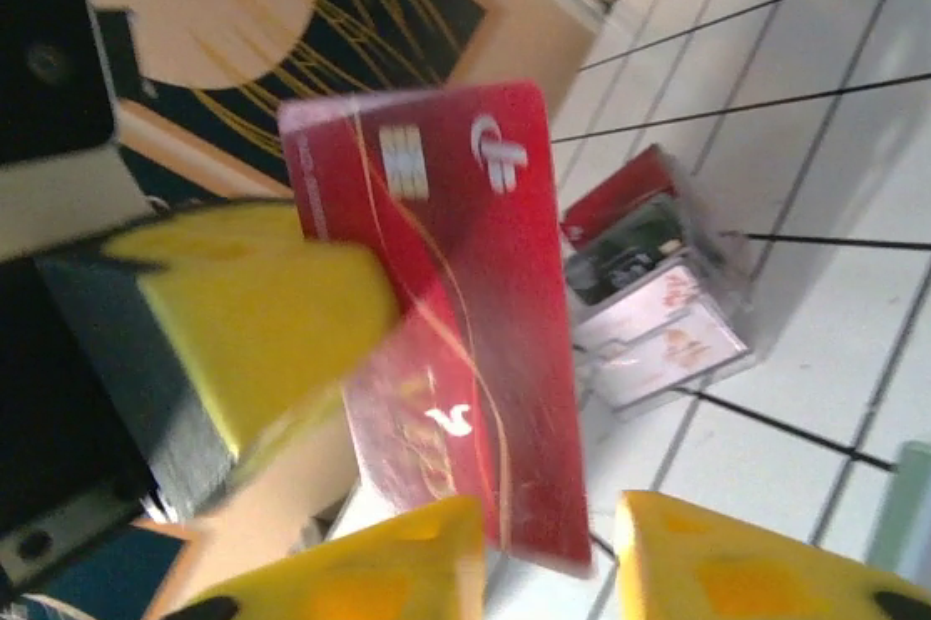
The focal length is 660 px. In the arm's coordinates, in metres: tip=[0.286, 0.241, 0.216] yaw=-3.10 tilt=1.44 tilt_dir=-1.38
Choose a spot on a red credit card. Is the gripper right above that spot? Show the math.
Red credit card: pixel (452, 360)
Spot straight below the gripper: below the picture
Error right in the picture ≈ -0.007 m
Error up in the picture ≈ 0.028 m
Picture right, in the arm's axes = (cos(yaw), sin(yaw)) = (cos(-3.10), sin(-3.10)) = (-0.999, -0.042)
Picture up, in the arm's axes = (-sin(yaw), cos(yaw)) = (0.042, -0.999)
Move = error right × picture right + error up × picture up = -0.007 × (-0.999, -0.042) + 0.028 × (0.042, -0.999) = (0.008, -0.028) m
New position = tip + move = (0.286, 0.241) + (0.008, -0.028) = (0.294, 0.213) m
Distance to move = √(0.008² + (-0.028)²) = 0.029 m
Lined up (within 0.02 m)? 0.029 ≥ 0.02, so no
